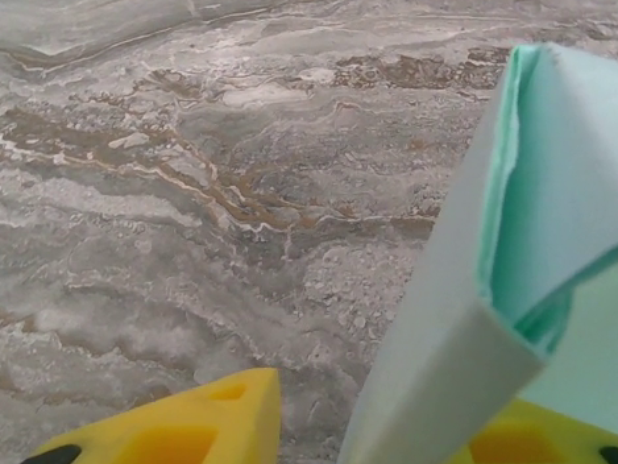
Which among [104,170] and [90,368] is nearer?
[90,368]

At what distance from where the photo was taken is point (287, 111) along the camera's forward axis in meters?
0.234

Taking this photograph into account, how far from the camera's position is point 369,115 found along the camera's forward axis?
9.15 inches

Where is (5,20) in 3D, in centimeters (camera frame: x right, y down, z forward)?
(-16.7, -11.7, 28.3)

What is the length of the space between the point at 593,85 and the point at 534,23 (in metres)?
0.269

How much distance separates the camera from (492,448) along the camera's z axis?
7.1 centimetres

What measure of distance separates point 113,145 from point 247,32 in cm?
10.2

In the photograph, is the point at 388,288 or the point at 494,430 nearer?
the point at 494,430

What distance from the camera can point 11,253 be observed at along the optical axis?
18.8 centimetres

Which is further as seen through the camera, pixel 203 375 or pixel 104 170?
pixel 104 170

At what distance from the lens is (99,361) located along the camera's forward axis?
16.3cm

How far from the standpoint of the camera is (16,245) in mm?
190

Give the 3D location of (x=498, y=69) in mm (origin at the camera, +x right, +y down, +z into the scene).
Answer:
(97, -83, 255)

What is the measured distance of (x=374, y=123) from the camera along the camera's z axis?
229 millimetres

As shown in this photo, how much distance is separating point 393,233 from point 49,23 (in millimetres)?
227

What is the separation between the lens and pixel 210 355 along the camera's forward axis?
16.4 cm

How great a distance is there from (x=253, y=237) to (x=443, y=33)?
167 millimetres

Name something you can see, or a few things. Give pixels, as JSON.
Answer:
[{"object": "doubled wall", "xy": [535, 215]}]
